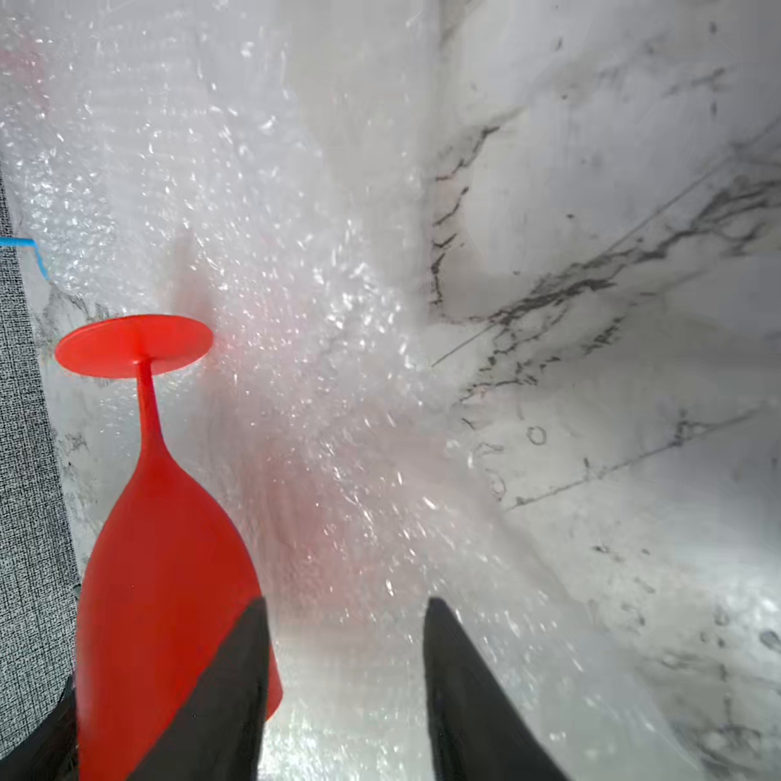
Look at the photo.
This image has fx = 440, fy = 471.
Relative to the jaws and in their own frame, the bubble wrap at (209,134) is 7.2 cm to the left, 9.3 cm up and 18.5 cm forward.
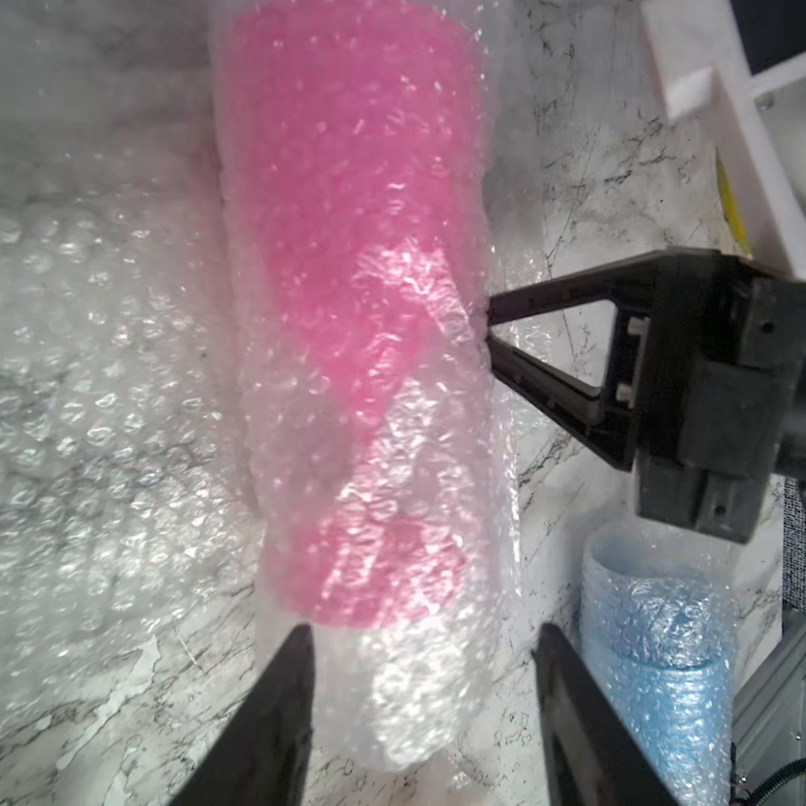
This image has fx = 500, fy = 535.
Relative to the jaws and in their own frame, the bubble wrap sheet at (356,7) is 1.7 cm to the left, 10.8 cm up and 10.4 cm forward.
